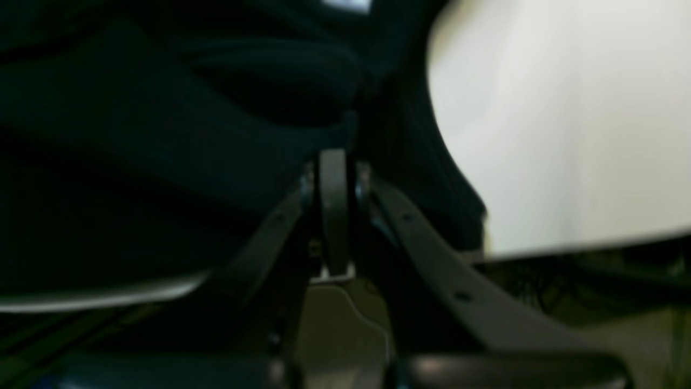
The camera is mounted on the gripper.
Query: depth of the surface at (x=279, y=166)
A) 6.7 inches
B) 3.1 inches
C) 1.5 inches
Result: A
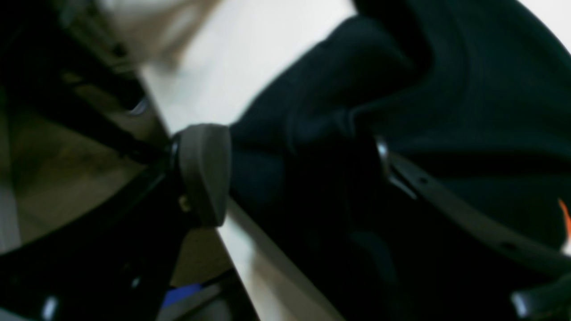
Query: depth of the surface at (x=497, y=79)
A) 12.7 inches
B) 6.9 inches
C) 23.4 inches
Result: B
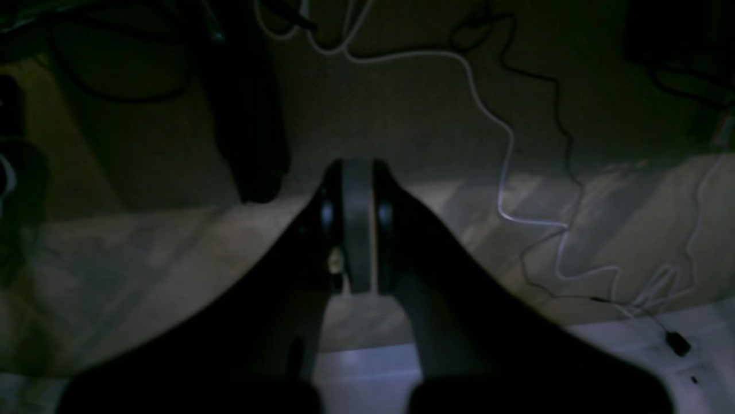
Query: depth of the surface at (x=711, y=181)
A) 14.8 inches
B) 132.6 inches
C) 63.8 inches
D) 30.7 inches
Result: D
